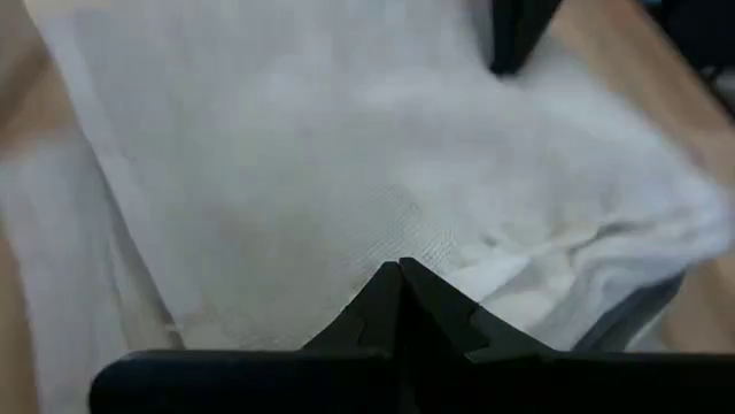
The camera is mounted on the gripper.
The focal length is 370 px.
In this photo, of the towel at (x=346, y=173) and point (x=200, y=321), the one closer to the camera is point (x=200, y=321).
